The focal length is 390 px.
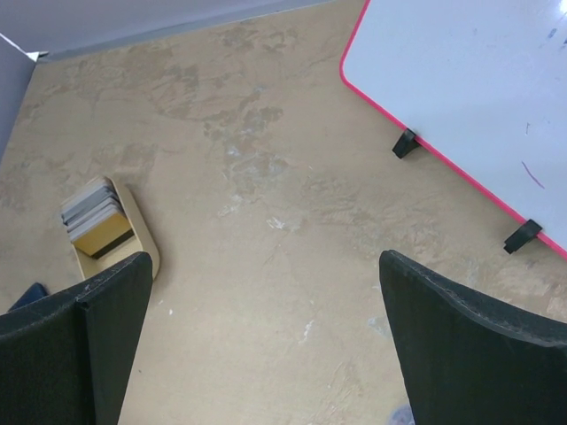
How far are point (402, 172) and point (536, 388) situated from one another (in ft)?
1.335

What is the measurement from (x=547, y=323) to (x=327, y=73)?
502mm

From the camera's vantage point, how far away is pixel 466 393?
0.086 metres

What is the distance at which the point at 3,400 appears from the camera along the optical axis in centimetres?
6.4

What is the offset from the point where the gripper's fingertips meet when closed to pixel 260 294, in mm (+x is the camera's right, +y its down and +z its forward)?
(-20, 81, 314)

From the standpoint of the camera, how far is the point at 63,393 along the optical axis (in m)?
0.083

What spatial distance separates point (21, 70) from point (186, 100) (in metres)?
0.509

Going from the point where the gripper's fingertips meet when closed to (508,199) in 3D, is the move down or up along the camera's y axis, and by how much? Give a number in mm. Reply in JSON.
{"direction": "up", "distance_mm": 30}

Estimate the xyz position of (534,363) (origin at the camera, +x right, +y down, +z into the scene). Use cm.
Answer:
(4.2, 2.5, 6.4)

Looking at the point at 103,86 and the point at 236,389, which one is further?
the point at 103,86

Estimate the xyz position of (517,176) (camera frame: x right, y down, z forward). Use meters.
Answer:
(0.214, -0.033, 0.359)

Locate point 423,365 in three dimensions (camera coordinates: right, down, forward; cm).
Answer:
(3.9, 4.3, 10.9)

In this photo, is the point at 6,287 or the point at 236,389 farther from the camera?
the point at 6,287

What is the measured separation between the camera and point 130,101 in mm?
659

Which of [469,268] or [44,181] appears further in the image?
[44,181]

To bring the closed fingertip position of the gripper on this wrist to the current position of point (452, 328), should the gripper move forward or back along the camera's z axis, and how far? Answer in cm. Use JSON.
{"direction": "back", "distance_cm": 5.7}

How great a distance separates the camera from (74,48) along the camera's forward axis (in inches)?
31.27

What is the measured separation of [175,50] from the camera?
0.661 m

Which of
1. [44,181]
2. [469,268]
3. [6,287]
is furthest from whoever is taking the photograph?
[44,181]

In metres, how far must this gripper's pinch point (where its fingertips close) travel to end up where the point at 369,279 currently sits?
0.300

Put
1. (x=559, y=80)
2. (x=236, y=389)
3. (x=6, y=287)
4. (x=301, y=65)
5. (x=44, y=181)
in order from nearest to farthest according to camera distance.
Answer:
(x=559, y=80)
(x=236, y=389)
(x=301, y=65)
(x=6, y=287)
(x=44, y=181)

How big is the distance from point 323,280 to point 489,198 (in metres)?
0.196

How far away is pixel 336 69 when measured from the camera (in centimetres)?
53.0

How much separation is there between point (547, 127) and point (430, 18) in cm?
16.0

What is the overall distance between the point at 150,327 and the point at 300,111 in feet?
1.163

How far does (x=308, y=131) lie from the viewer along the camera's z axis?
0.514 meters

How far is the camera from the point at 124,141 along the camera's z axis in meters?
0.632
